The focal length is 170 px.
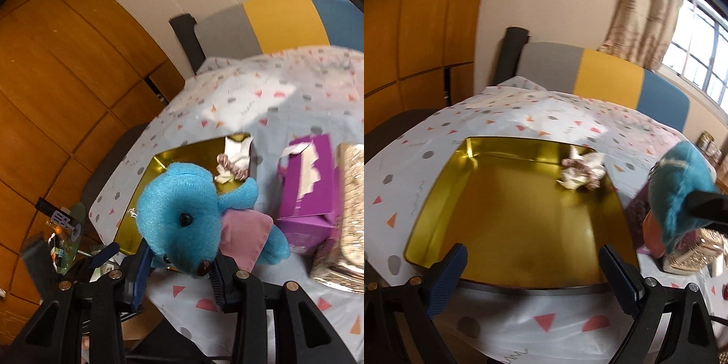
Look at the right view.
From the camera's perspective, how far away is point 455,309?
0.139m

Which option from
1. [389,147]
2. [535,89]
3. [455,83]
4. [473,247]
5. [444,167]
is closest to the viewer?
[473,247]

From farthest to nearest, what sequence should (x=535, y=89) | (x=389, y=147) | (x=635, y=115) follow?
(x=535, y=89) > (x=635, y=115) > (x=389, y=147)

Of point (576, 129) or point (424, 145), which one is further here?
point (576, 129)

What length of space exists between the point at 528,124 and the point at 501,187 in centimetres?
28.1

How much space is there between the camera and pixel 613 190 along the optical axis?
10.48 inches

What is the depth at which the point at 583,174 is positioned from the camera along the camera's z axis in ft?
0.970

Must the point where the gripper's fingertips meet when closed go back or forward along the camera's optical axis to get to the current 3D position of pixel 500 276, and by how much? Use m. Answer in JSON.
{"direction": "forward", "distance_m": 0.057}

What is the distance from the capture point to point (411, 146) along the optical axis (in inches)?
14.42

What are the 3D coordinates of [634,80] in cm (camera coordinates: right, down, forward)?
(53.1, -60.2, 78.9)

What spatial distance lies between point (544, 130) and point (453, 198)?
1.017ft

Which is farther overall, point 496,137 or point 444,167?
point 496,137

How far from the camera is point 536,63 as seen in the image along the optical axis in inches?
34.64

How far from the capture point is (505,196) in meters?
0.286

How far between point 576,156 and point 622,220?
15.7 centimetres

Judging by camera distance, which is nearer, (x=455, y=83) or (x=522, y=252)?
(x=522, y=252)

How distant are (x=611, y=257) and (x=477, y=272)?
0.169 m

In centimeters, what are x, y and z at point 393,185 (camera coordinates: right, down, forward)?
(-31.6, 0.0, 25.4)

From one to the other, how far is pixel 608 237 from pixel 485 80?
1.504 meters

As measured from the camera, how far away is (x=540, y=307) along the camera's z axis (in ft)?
0.541

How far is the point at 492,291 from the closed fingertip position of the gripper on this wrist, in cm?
10.0

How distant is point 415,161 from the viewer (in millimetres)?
322

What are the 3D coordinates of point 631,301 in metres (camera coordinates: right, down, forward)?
(0.043, 0.056, 0.060)

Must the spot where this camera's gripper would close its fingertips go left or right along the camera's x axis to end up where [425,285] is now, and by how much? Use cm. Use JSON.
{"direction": "left", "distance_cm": 4.6}

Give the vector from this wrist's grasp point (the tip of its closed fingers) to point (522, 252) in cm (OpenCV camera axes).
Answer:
(-2.2, 5.0, 9.0)

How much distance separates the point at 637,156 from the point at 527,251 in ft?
1.613

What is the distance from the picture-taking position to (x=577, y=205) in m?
0.300
